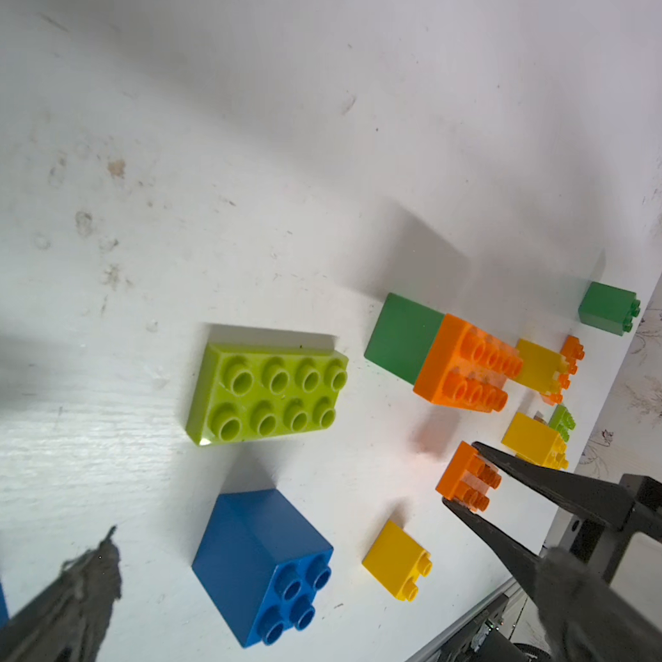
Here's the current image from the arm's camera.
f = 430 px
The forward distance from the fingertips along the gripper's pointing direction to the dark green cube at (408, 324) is 10.8 centimetres.
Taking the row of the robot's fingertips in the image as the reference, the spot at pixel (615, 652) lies below it.
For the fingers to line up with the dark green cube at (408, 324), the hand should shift 3.6 centimetres right.
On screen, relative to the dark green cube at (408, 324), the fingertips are lower.
